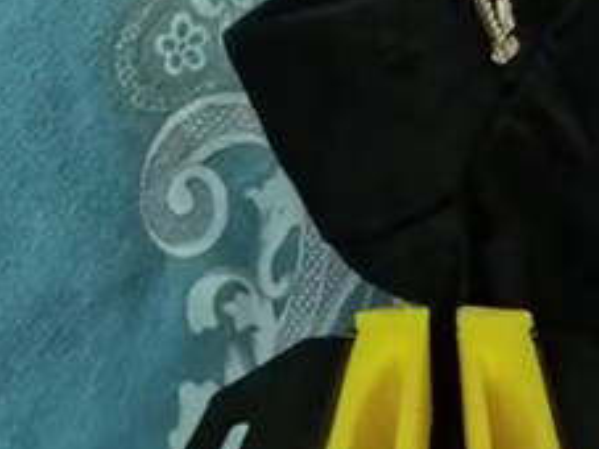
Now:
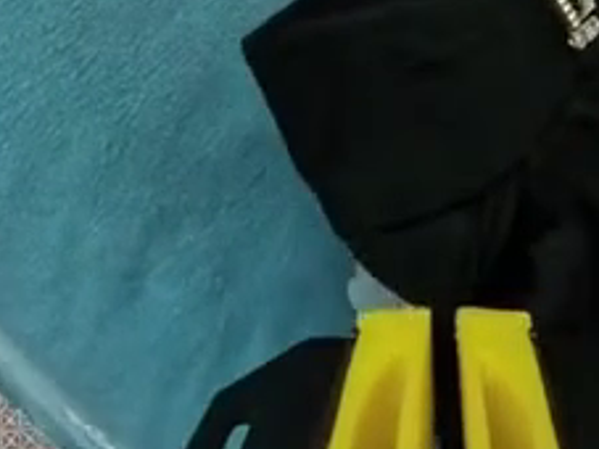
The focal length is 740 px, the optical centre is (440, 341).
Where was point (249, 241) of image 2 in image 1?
[48, 409]
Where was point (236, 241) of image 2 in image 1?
[33, 411]
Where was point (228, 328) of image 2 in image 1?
out of view
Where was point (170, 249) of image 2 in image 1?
out of view
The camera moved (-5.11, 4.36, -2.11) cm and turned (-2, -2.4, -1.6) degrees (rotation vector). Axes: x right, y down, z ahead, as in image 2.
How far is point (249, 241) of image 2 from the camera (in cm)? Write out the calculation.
In image 1: (48, 409)
Lens distortion: too large to triangulate
Depth by eye: about 24.0 cm
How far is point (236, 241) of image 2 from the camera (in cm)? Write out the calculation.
In image 1: (33, 411)
Lens distortion: too large to triangulate
Depth by eye: about 23.7 cm
